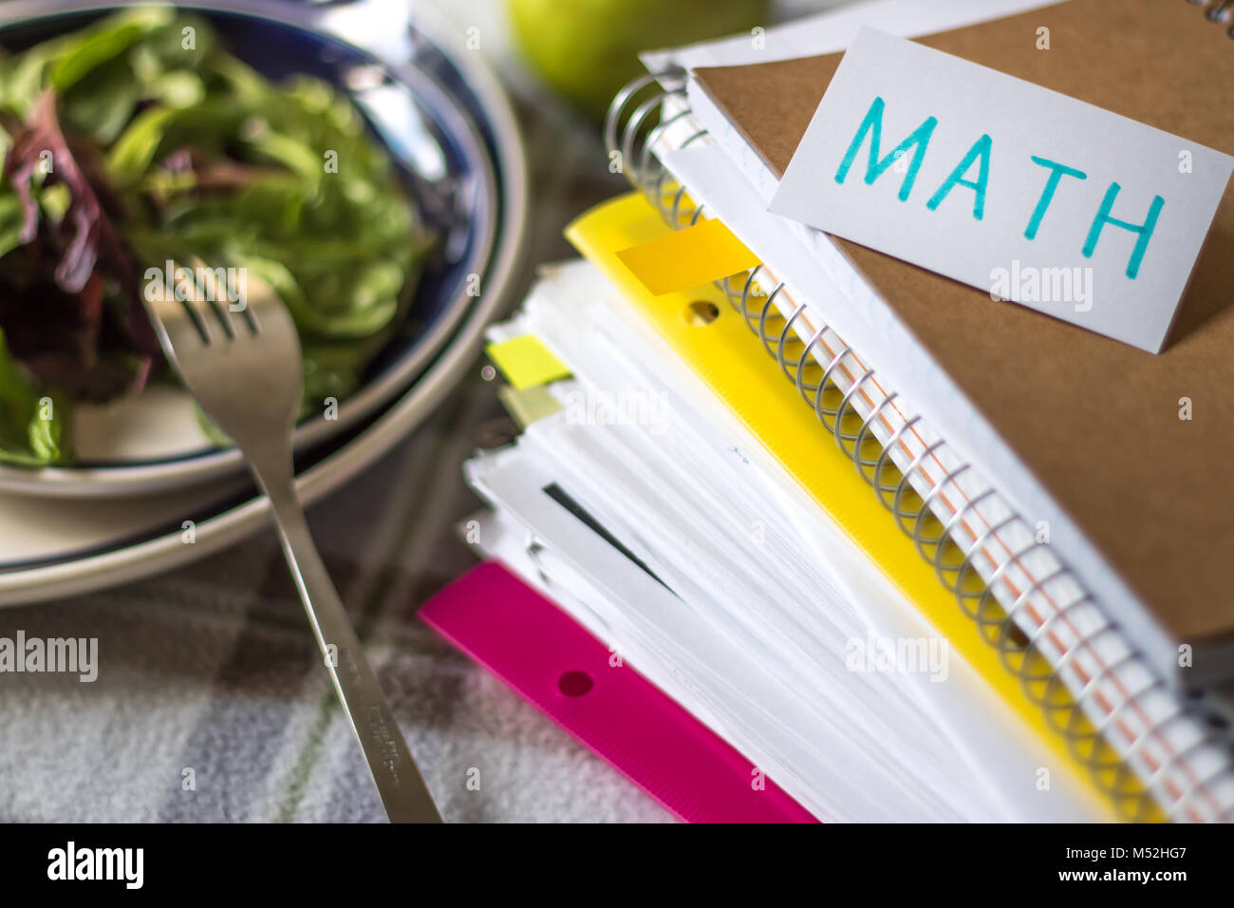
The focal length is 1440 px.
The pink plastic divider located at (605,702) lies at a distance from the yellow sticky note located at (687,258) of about 10.0 cm.
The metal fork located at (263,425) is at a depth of 31.8 cm.
